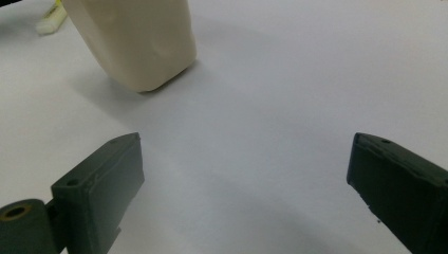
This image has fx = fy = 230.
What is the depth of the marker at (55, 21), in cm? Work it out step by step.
Actual size ~ 2.4 cm
Edges: (46, 14), (60, 25)
Size in pixels = sqrt((60 - 46)**2 + (25 - 14)**2) = 18 px
Depth = focal length * actual size / size in pixels = 230 * 2.4 / 18 = 30.7 cm
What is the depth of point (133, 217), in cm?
14.1
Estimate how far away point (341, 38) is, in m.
0.244
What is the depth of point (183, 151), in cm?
16.9
